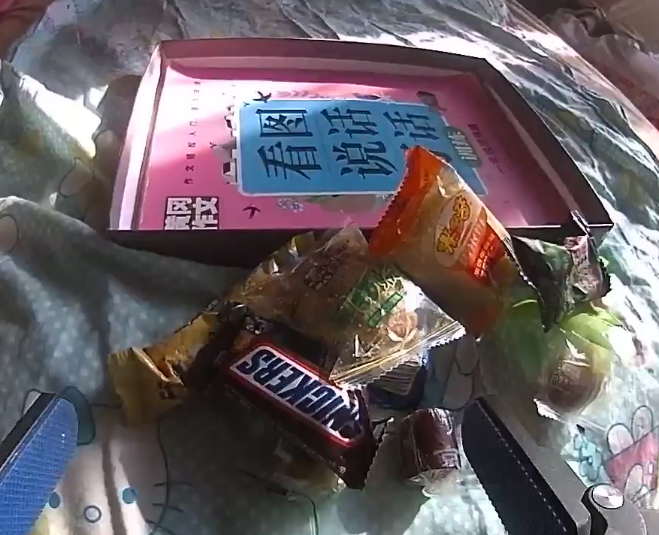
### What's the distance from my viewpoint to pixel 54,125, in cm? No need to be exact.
25 centimeters

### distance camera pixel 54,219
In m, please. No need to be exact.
0.21 meters

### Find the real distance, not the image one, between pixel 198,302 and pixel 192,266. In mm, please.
17 millimeters

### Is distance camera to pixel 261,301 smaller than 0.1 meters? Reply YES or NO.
NO

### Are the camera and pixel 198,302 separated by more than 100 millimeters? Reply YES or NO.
YES

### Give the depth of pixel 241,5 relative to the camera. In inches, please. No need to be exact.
19 inches

